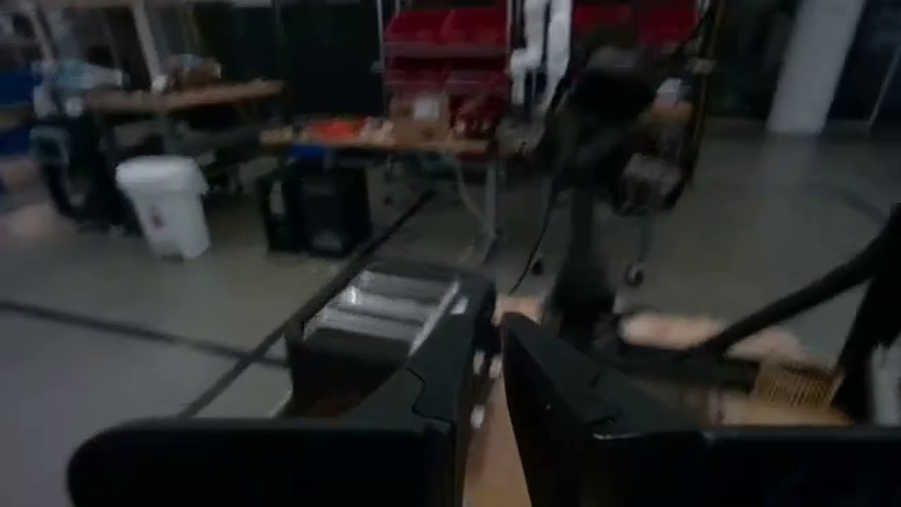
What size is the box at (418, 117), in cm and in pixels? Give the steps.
Actual span ~ 37.7 cm
Endpoints: (390, 117), (449, 117)
Span in the image = 449 - 390 = 59 px
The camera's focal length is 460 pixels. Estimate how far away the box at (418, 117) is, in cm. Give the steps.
Distance from the camera = focal length * actual span / span in the image = 460 * 37.7 / 59 = 293.9 cm
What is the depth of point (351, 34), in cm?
463.3
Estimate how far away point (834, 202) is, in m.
4.08
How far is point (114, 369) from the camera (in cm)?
206.5
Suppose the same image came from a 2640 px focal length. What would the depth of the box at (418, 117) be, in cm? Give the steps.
Distance from the camera = focal length * actual span / span in the image = 2640 * 37.7 / 59 = 1686.9 cm
